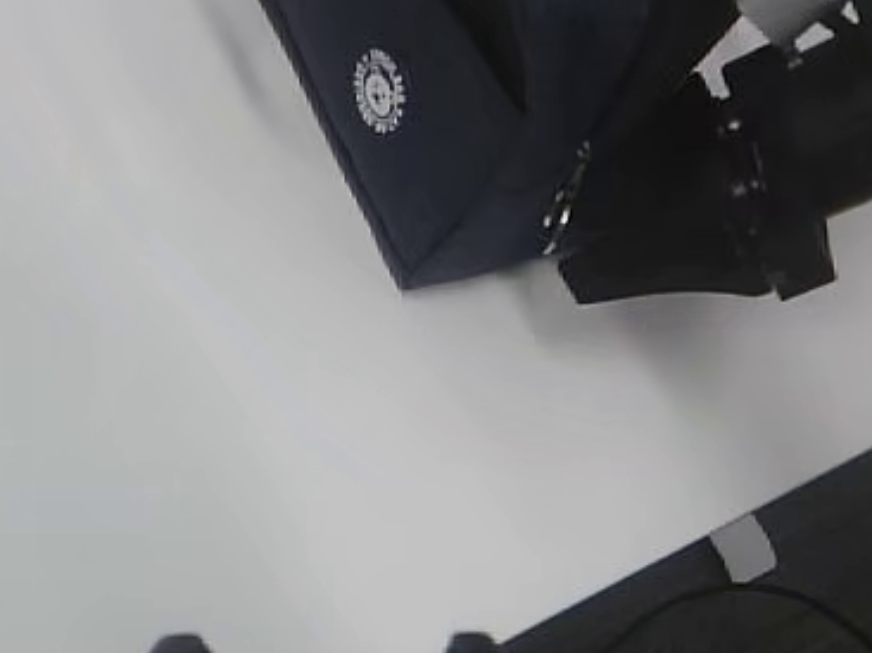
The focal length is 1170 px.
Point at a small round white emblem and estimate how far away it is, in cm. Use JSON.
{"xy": [378, 86], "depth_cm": 50.0}
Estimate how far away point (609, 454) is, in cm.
53.3
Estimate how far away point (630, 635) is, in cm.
124.4
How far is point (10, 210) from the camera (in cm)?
54.1
